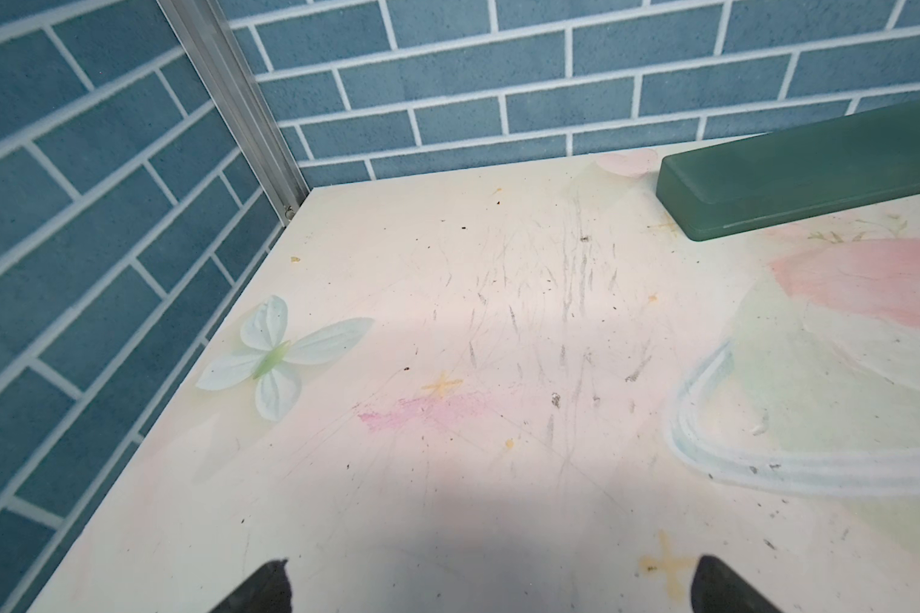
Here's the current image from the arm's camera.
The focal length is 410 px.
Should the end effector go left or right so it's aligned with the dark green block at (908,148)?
I'd say right.
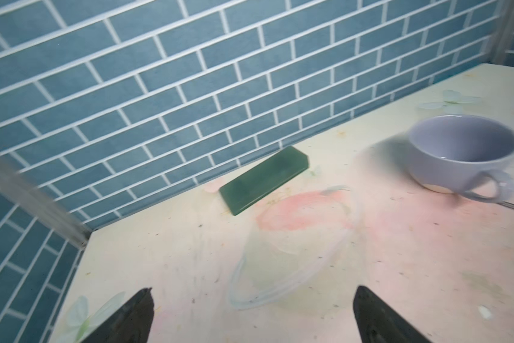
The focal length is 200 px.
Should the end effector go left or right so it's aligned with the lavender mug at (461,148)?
I'd say right.
